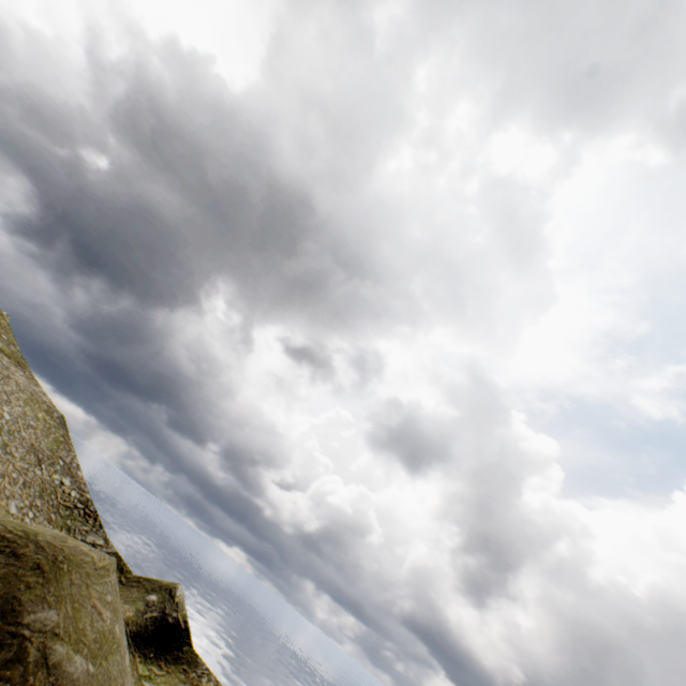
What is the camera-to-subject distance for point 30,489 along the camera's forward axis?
34250 mm

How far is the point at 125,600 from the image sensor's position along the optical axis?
3105cm

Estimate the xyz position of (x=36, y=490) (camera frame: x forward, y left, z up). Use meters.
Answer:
(35.00, 31.23, -15.04)

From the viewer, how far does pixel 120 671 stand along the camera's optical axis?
53.2ft

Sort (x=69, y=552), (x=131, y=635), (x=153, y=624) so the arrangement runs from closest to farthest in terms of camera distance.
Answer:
(x=69, y=552), (x=131, y=635), (x=153, y=624)

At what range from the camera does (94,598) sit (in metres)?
16.5

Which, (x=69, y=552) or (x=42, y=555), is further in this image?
(x=69, y=552)

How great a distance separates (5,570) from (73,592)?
9.68 ft

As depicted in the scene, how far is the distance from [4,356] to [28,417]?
16.9 m

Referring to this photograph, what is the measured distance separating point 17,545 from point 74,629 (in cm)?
459

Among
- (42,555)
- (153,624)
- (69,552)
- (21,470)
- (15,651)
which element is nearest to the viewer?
(15,651)

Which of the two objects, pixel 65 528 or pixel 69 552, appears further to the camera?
pixel 65 528

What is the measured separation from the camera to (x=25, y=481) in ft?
112

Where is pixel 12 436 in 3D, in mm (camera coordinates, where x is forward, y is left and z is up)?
(35469, 34194, -9698)

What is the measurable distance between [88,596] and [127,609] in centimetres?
1853

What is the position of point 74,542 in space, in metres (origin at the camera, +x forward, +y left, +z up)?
(18.34, 14.36, -10.69)

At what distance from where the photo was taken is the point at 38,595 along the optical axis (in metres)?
14.1

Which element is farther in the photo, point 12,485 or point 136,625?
point 12,485

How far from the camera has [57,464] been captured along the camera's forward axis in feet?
133

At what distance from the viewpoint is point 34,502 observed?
3388 cm

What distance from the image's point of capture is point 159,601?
106 ft

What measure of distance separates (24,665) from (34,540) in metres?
5.83

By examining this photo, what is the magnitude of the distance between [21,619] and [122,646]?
6524 millimetres
